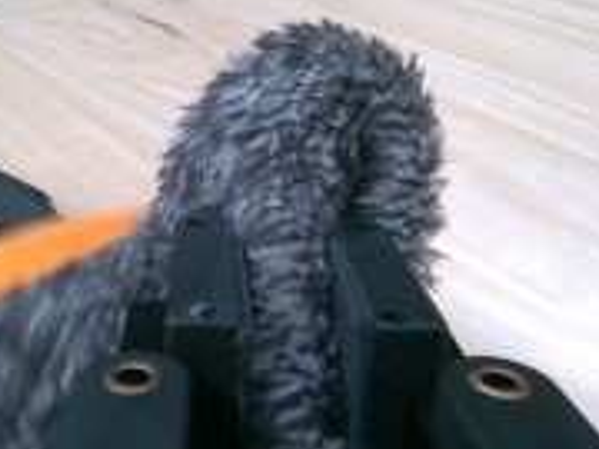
**Question:** need distance the point at [454, 394] to the point at [78, 48]
[centimetres]
**Answer:** 39.9

**Question:** What's the as-the-crow-flies distance from the point at [381, 14] to the point at [307, 360]? [centimetres]
**Answer:** 30.8

**Question:** Please determine how far apart the point at [377, 141] and the point at [540, 397] are. [centimetres]
**Answer:** 5.2

**Question:** The point at [377, 141] closer than the point at [78, 48]?
**Answer:** yes

**Question:** hey which is further back, the point at [467, 54] or the point at [454, 394]
**Answer:** point at [467, 54]

**Question:** Distance of the point at [381, 14] from the lens? [centimetres]
**Answer:** 36.6

